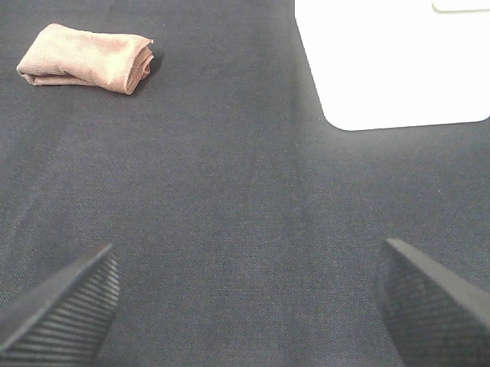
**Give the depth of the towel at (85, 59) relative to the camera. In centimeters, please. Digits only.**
51.9

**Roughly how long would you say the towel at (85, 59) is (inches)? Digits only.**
6.6

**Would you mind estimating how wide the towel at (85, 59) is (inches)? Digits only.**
3.1

